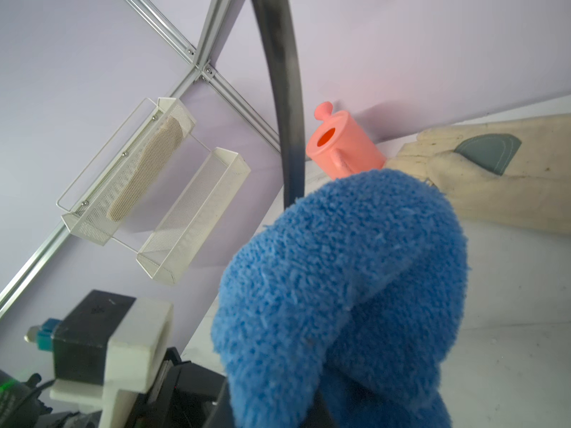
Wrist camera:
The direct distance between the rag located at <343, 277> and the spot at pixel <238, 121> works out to 73.2 centimeters.
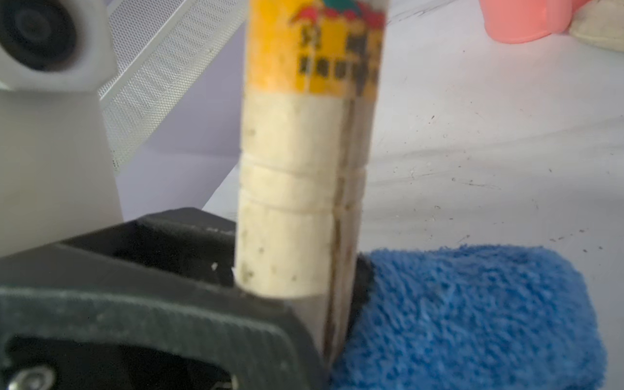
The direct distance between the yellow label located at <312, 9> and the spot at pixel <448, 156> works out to 25.7 centimeters.
